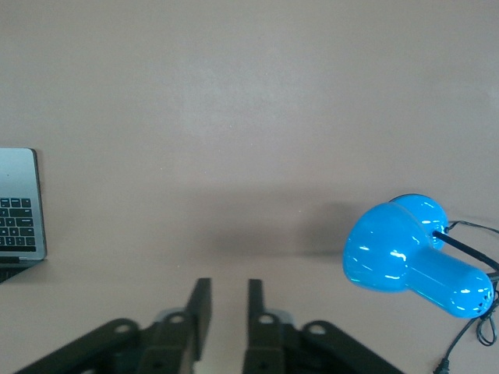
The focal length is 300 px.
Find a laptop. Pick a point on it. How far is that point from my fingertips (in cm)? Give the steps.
Where the fingertips would meet: at (231, 298), depth ≈ 16.4 cm
Laptop: at (23, 251), depth ≈ 56.2 cm
Forward = object depth - fingertip depth = 56.2 - 16.4 = 39.8 cm
Right of the fingertips ≈ -41.8 cm
Down from the fingertips ≈ 5.9 cm
Straight-line distance = √(forward² + right² + down²) = √(39.8² + (-41.8)² + 5.9²) = 58.0 cm
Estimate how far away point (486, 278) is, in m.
0.285
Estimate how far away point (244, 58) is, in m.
0.518
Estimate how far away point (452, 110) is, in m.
0.536
